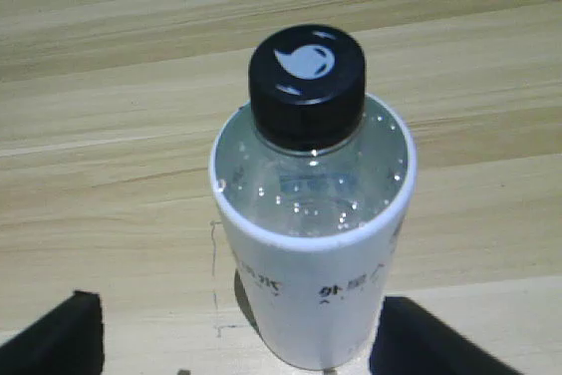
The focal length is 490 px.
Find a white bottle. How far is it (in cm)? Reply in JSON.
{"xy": [313, 250], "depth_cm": 14.2}
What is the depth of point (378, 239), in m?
0.14
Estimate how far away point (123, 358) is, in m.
0.29
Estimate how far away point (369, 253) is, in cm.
15.0
